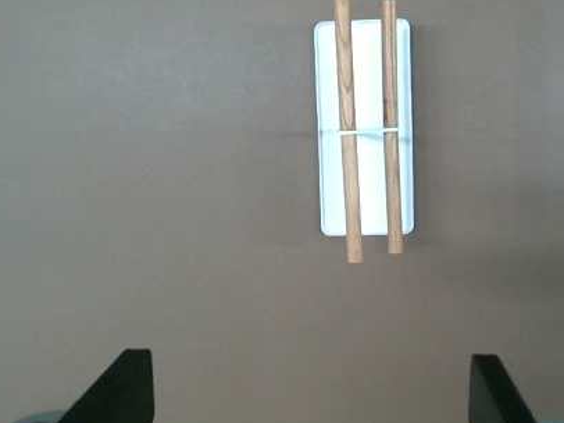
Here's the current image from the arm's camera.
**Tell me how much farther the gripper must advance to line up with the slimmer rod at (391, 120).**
35.9cm.

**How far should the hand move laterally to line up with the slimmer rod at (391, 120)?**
Right by 5.2cm.

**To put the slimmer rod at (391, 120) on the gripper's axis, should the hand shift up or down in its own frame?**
Up.

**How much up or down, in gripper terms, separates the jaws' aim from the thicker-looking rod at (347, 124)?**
Up by 8.5cm.

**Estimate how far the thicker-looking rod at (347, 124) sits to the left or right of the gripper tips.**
Right by 1.1cm.

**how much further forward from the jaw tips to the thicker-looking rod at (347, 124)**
33.5cm.

